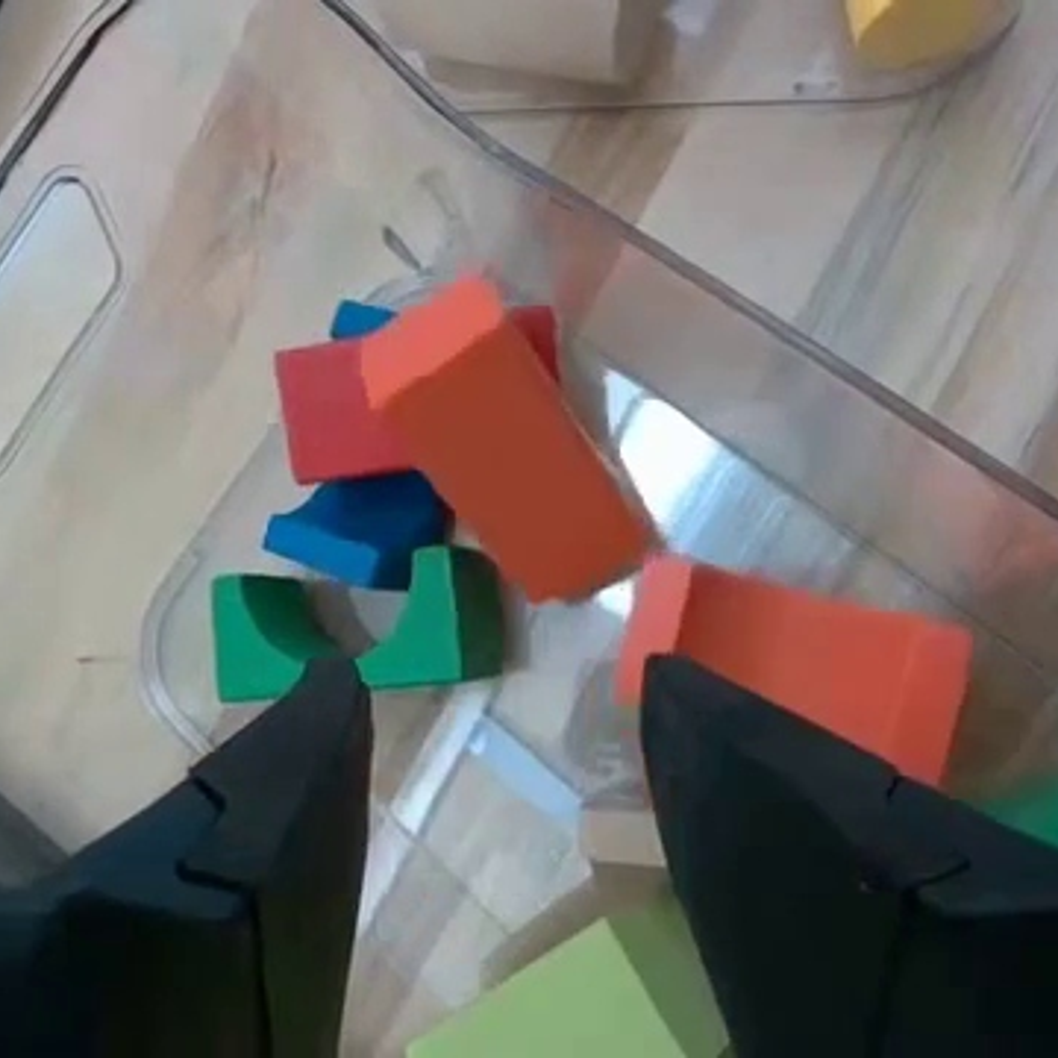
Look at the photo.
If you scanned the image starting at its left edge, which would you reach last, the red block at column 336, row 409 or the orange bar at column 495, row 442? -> the orange bar
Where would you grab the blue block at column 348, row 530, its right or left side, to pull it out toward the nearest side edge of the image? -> left
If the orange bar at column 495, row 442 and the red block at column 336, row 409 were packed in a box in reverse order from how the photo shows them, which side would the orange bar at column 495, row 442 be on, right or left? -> left
